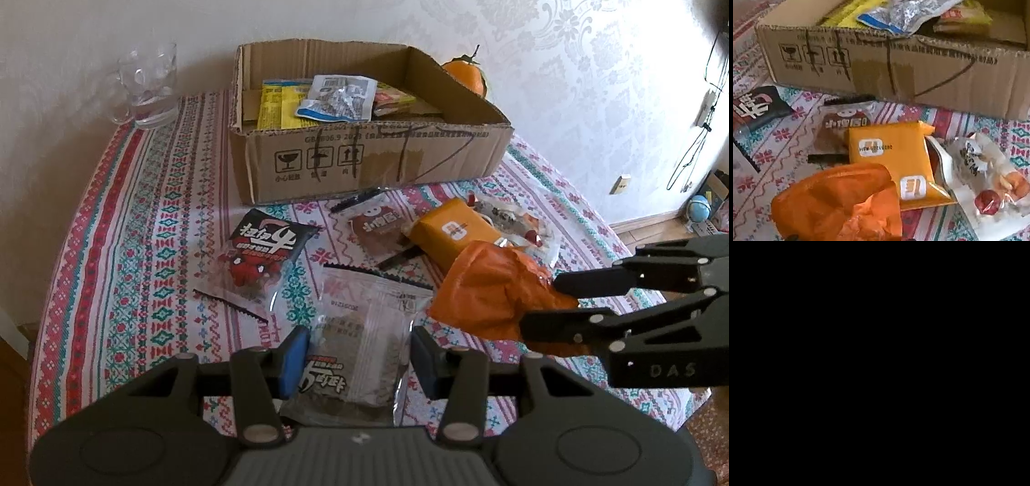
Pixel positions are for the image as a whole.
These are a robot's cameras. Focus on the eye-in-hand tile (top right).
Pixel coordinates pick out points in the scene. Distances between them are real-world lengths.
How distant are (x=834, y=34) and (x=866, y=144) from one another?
0.100 meters

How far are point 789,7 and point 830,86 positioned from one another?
0.107 m

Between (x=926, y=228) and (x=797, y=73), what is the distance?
189mm

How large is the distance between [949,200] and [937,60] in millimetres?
106

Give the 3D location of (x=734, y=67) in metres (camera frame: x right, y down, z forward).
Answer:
(-0.173, -0.067, 0.375)

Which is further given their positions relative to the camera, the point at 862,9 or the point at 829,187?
the point at 862,9

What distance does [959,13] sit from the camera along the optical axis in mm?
354

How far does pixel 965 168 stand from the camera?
223 millimetres

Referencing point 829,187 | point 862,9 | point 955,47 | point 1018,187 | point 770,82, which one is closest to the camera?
point 829,187

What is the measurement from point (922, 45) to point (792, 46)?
0.118 meters

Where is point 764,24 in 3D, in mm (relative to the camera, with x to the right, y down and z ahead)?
(-111, -95, 305)

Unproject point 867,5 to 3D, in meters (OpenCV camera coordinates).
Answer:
(-0.015, -0.142, 0.399)

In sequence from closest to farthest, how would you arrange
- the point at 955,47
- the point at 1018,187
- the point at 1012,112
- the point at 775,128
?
1. the point at 1018,187
2. the point at 955,47
3. the point at 1012,112
4. the point at 775,128

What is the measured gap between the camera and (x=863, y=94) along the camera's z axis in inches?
12.03

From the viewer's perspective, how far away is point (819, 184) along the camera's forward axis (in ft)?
0.461

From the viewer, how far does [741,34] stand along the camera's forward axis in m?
0.451

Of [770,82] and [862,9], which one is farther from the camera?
[862,9]

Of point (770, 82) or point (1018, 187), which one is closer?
point (1018, 187)

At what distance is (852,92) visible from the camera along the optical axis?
30.9 centimetres

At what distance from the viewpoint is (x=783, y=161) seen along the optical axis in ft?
0.845

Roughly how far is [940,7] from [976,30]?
0.048 metres

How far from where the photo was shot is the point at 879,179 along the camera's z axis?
0.142 m

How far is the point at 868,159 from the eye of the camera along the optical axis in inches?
8.54
